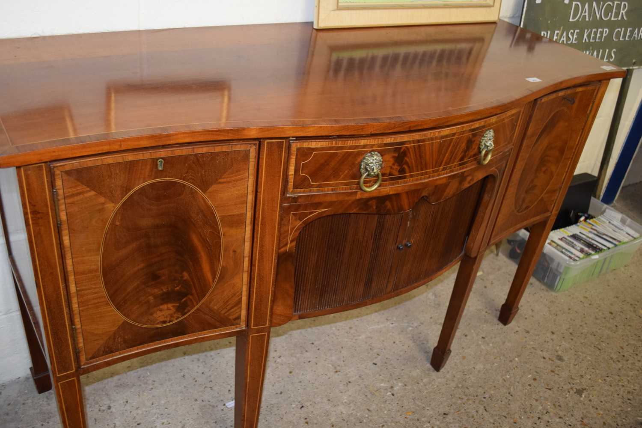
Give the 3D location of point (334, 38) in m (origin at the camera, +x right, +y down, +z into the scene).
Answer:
(0.03, -0.43, 1.48)

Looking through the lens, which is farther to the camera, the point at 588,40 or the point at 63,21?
the point at 588,40

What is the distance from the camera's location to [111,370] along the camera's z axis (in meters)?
1.76

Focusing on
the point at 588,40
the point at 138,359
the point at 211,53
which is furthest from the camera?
the point at 588,40

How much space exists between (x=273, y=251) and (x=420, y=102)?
1.33ft

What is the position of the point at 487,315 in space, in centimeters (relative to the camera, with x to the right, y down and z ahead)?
(59, 36, 214)

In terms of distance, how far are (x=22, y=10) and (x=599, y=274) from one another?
2.18m

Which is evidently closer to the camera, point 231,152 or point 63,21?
point 231,152

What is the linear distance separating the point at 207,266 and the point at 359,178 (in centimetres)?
33

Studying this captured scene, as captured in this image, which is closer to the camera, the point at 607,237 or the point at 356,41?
the point at 356,41

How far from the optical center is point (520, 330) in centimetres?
209

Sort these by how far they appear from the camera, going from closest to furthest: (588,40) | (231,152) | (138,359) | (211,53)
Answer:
1. (231,152)
2. (211,53)
3. (138,359)
4. (588,40)

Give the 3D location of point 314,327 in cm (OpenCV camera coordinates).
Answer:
(-2, 37, 199)

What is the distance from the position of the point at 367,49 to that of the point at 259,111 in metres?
0.49

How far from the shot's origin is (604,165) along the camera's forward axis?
2.73 meters

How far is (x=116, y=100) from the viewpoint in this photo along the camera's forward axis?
40.5 inches

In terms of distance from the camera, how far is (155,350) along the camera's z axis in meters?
1.21

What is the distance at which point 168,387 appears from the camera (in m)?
1.73

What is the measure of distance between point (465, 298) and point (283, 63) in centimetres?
87

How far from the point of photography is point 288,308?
1.29 metres

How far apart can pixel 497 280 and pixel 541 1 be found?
101 cm

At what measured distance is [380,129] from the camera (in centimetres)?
109

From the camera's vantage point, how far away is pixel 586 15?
2.14 metres
